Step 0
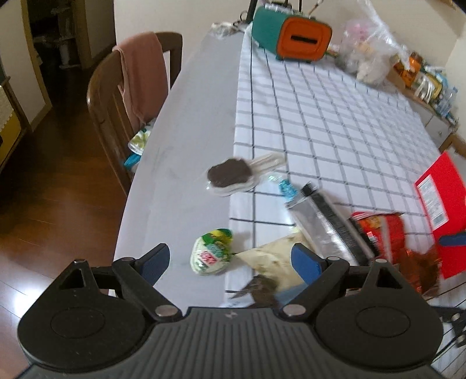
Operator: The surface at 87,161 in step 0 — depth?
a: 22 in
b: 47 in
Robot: b: 47 in
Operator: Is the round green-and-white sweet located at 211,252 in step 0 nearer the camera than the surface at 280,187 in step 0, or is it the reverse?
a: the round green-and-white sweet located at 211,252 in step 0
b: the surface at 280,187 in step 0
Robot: a: the round green-and-white sweet located at 211,252 in step 0
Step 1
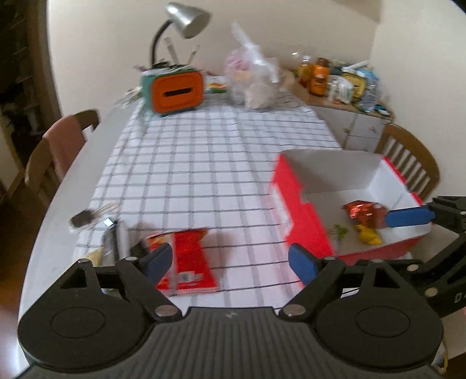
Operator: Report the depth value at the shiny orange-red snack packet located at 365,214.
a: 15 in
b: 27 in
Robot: a: 15 in
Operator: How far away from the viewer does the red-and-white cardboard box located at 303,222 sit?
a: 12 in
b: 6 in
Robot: a: 12 in
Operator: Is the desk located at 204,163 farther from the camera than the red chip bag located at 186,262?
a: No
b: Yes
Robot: b: Yes
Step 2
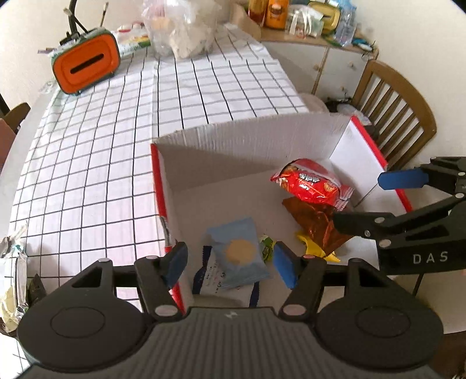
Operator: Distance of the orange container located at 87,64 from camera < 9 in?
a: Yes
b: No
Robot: b: No
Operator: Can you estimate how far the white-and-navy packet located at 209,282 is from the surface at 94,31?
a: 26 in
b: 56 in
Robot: a: 26 in
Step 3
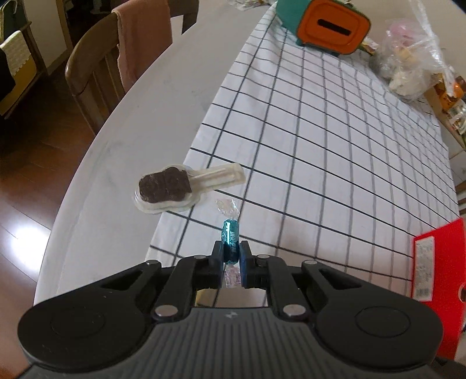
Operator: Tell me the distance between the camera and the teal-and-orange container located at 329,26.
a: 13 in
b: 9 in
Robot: a: 13 in
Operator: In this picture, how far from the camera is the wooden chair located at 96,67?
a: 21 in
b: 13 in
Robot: b: 13 in
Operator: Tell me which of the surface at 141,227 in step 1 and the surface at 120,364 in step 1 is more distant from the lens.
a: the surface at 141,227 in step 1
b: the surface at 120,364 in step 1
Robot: a: the surface at 141,227 in step 1
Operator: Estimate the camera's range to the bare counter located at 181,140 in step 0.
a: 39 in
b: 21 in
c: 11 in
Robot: c: 11 in
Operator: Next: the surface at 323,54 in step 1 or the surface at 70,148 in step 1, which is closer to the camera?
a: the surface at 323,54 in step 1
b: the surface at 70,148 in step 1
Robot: b: the surface at 70,148 in step 1
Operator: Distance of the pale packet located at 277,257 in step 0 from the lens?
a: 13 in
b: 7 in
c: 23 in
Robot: b: 7 in
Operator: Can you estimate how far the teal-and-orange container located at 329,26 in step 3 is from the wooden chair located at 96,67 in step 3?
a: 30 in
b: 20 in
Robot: b: 20 in
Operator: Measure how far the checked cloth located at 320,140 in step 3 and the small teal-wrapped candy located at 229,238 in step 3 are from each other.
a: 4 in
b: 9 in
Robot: b: 9 in
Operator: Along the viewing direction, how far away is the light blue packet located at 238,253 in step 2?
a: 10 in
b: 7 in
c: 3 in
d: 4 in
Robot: a: 10 in
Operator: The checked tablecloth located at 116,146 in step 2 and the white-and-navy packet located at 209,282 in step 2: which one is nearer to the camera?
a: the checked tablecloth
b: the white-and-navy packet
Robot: b: the white-and-navy packet
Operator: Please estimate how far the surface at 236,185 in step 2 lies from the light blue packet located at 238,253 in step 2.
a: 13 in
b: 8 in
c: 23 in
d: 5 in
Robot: d: 5 in
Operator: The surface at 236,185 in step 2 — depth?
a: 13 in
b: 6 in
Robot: a: 13 in
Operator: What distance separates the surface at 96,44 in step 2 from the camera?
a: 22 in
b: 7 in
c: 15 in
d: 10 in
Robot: c: 15 in
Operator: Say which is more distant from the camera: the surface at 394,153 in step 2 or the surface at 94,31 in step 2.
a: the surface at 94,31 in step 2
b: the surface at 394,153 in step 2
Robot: b: the surface at 394,153 in step 2
